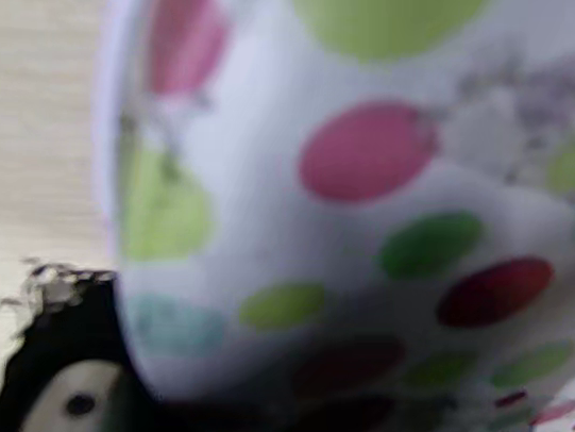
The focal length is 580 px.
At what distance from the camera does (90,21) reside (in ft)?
0.281

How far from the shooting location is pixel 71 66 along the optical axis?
0.095m

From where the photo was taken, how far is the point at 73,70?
0.096 meters

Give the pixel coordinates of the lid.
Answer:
[509,132]

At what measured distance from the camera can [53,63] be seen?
95 mm

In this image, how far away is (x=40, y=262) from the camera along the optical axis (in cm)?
17.5

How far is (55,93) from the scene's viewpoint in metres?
0.102

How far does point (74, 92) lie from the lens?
0.332ft

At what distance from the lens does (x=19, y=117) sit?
10.9 cm
